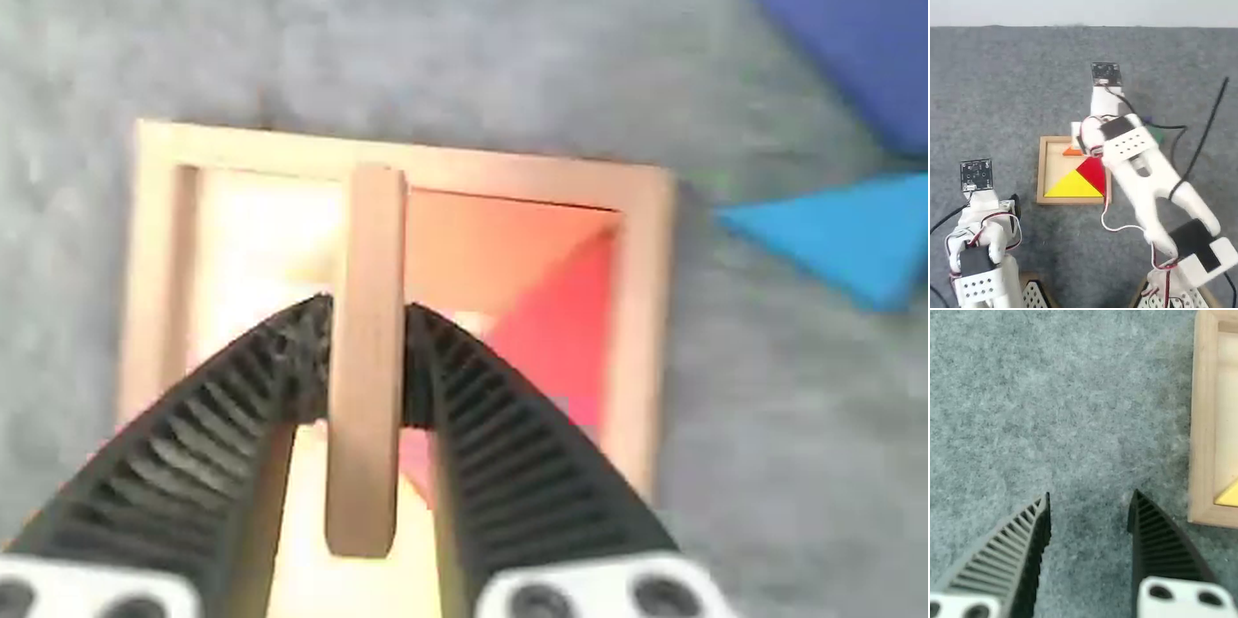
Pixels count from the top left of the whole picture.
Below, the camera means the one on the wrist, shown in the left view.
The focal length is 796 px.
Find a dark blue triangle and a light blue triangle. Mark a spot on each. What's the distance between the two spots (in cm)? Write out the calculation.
Dark blue triangle: pixel (879, 41), depth ≈ 15.8 cm
Light blue triangle: pixel (860, 229), depth ≈ 15.7 cm
Difference in the image plane ≈ 3.7 cm
Depth difference = 15.8 - 15.7 = 0.1 cm
Total distance = √(difference in the image plane² + depth difference²) = √(3.7² + 0.1²) = 3.7 cm
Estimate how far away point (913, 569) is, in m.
0.164
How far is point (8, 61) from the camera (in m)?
0.209
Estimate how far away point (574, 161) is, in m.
0.170
